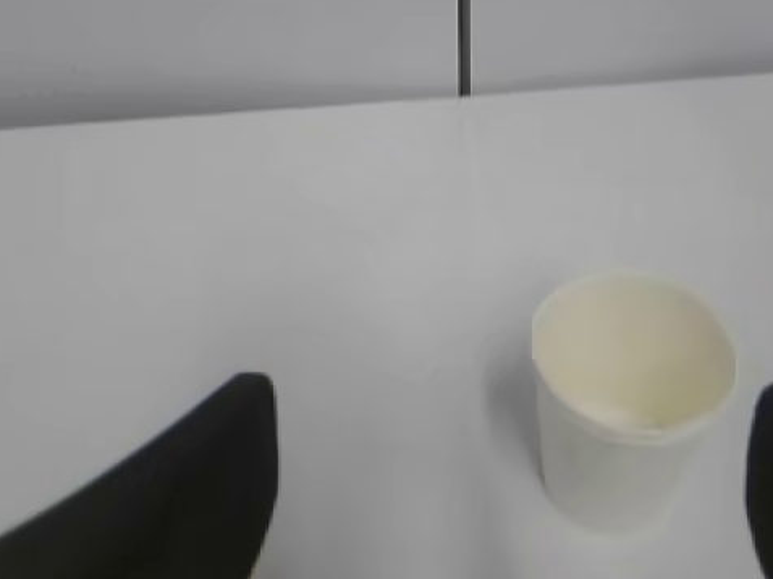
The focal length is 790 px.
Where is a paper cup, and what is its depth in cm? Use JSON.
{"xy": [633, 358], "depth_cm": 32.2}
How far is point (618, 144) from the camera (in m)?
0.509
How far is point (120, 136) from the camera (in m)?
0.500
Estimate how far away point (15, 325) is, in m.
0.377
